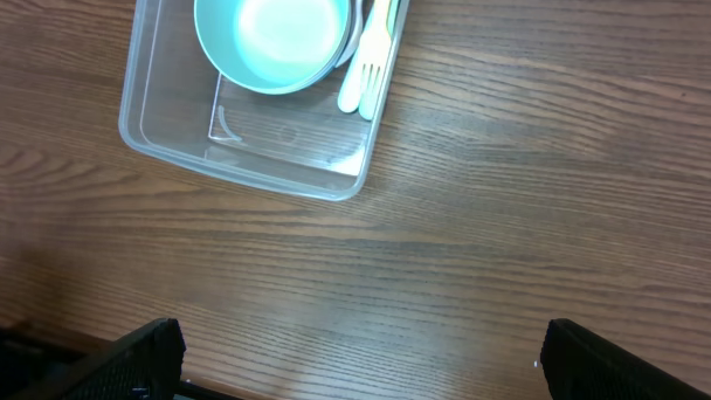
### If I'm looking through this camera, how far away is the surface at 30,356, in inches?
15.4

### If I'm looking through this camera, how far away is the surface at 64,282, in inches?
16.1

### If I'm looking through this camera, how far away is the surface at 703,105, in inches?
11.7

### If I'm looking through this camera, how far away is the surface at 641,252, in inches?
12.3

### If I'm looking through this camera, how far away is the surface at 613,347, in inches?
2.9

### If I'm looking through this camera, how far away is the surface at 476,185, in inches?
13.0

